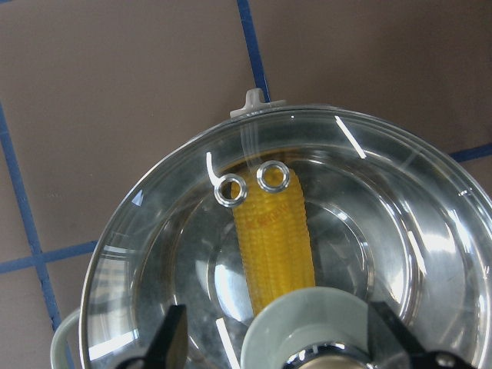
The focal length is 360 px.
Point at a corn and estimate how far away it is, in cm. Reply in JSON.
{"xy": [269, 219], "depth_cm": 23.8}
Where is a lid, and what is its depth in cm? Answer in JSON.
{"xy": [397, 219], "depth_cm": 25.8}
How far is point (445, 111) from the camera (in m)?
0.318
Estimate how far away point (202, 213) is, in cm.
27.3
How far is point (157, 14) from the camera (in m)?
0.314
